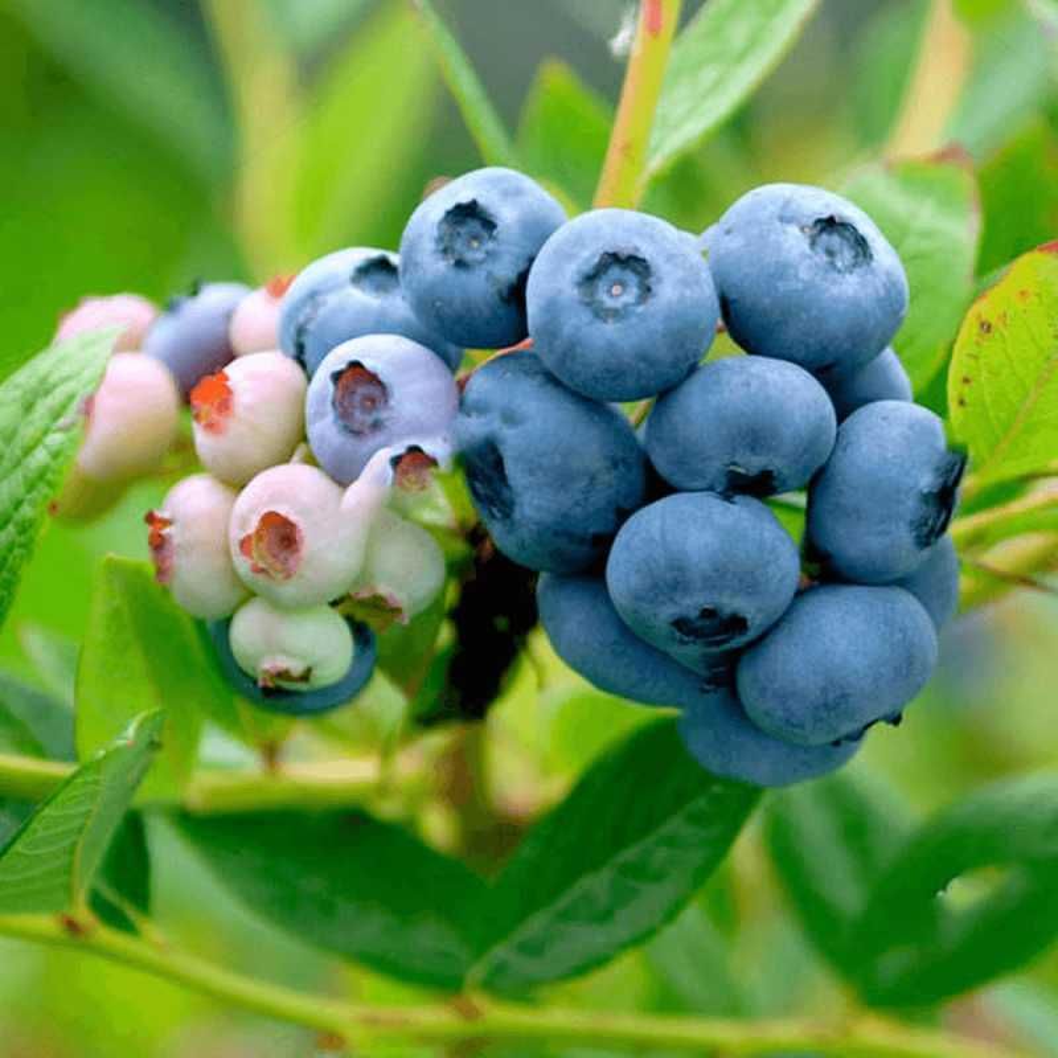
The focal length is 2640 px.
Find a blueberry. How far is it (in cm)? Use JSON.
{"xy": [546, 466], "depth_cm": 18.7}
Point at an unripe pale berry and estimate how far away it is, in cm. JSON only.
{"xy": [196, 546], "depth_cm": 20.2}
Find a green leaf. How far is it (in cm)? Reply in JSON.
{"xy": [348, 889], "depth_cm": 24.3}
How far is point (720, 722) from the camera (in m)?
0.201
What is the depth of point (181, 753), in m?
0.233
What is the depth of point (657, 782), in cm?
23.0
